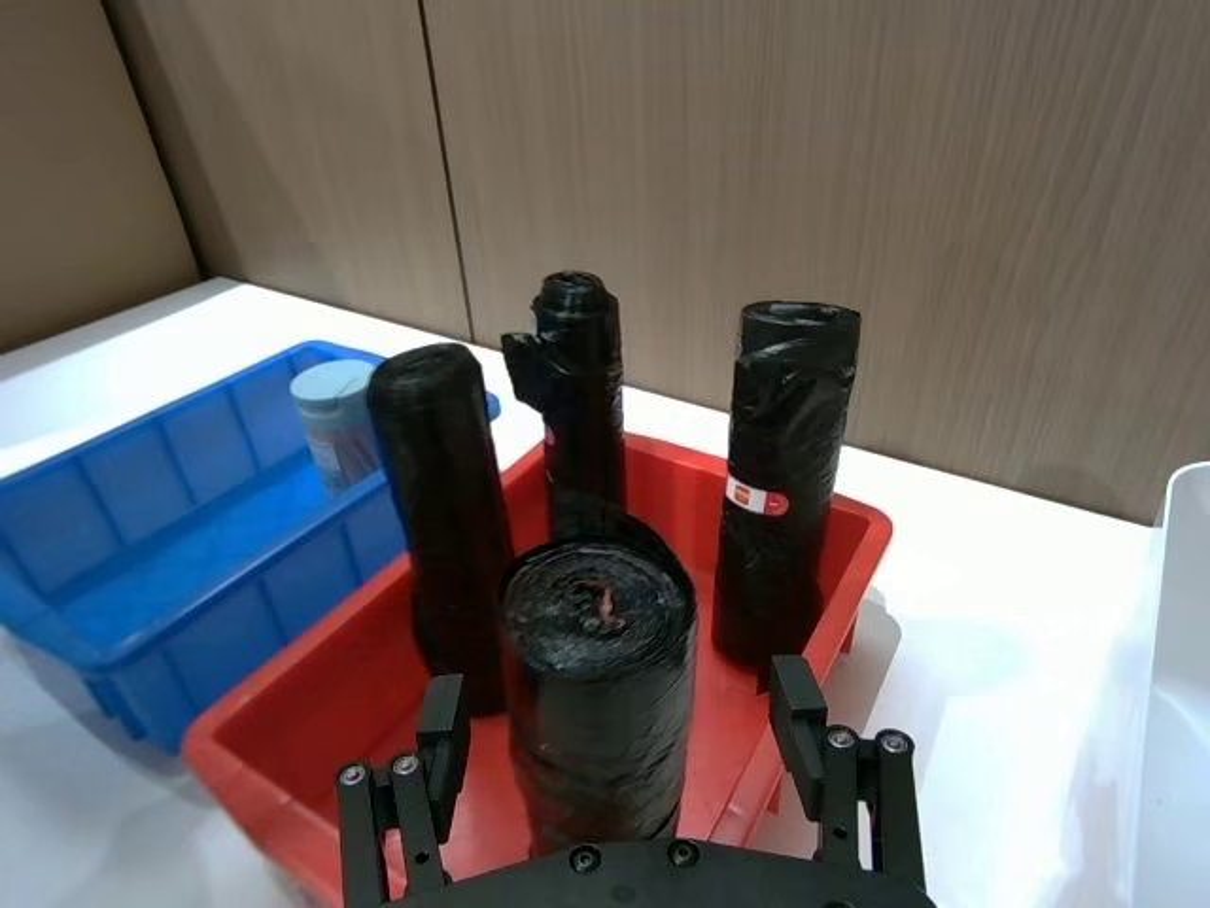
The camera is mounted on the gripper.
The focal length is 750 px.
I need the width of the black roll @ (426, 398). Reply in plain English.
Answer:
3.7 centimetres wide.
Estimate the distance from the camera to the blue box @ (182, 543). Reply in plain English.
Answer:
Roughly 44.0 centimetres from the viewpoint.
